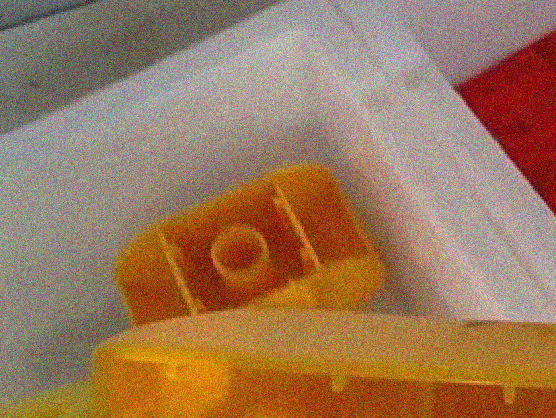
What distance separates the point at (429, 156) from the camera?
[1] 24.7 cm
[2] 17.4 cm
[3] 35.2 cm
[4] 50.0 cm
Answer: 2
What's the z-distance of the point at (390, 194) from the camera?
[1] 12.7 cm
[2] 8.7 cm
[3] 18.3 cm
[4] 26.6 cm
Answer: 3
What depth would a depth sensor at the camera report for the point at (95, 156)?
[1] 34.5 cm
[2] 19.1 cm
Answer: 2
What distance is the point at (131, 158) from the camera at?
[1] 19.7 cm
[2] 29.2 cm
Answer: 1
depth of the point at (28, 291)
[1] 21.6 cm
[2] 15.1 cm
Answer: 1
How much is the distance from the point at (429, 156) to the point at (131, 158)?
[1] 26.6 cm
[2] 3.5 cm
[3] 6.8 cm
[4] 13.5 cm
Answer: 3
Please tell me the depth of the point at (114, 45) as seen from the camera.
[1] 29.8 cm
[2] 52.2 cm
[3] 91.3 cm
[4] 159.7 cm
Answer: 1
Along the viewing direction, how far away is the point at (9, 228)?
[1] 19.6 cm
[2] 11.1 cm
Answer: 1
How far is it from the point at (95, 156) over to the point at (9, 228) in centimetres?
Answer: 2.5 cm
